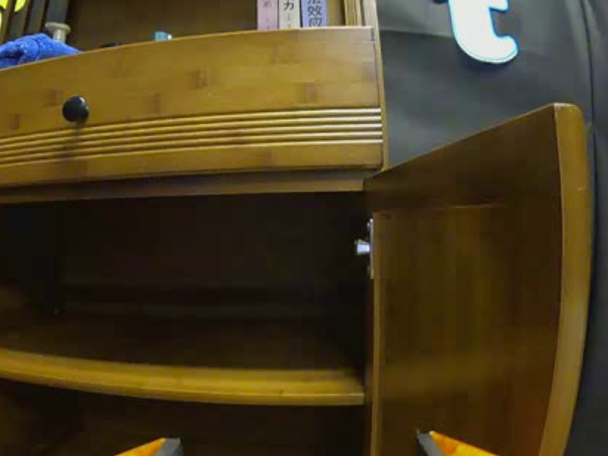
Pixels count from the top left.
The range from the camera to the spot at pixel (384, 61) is 98.0 cm.
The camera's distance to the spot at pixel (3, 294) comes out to 66.6 cm.
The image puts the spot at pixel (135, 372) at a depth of 51.6 cm.
